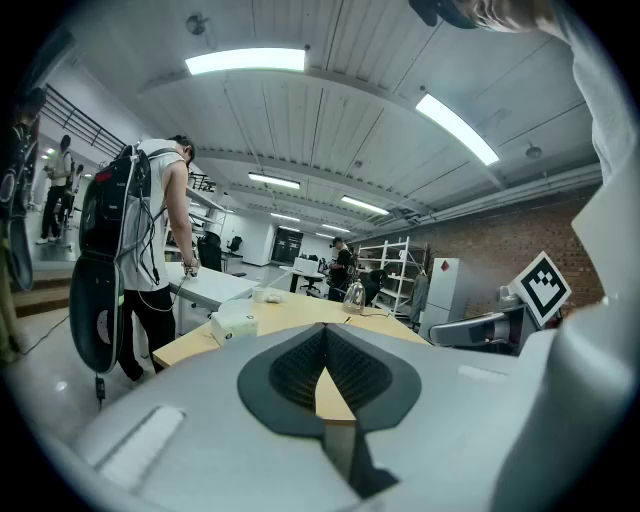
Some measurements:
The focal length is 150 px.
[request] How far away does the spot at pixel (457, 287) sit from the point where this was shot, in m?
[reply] Roughly 1.897 m from the viewpoint.
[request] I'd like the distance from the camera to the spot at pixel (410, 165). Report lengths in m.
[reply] I'd say 2.093 m.
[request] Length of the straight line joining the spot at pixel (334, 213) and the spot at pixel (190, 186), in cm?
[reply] About 389.9 cm.
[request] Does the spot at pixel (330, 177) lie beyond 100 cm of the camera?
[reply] yes
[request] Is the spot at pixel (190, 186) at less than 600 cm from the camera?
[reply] yes
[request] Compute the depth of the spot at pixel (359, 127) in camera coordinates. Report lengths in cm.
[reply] 165.4 cm.
